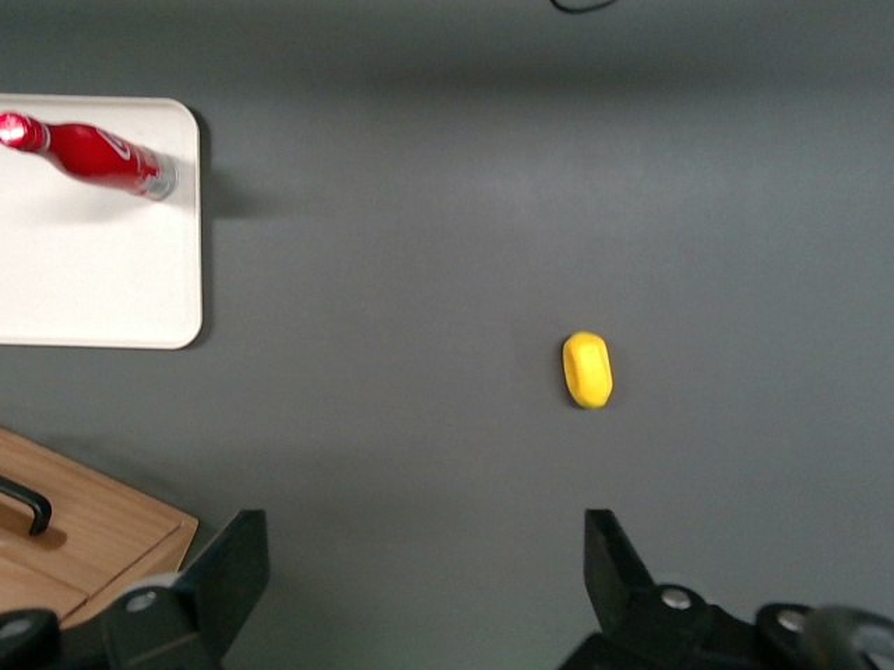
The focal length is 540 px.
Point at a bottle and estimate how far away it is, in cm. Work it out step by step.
Pixel: (91, 154)
Edges: (78, 178), (95, 127)
Size in pixels = sqrt((95 - 78)^2 + (178 - 127)^2) = 54 px
Physical size ≈ 4.8 cm
Depth = focal length * physical size / size in pixels = 540 * 4.8 / 54 = 48.0 cm
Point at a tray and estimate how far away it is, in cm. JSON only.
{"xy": [101, 264], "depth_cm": 59.0}
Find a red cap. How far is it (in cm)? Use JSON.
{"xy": [23, 133], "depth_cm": 40.1}
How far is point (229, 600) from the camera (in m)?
0.117
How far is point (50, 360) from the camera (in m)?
0.600
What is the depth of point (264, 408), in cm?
60.6
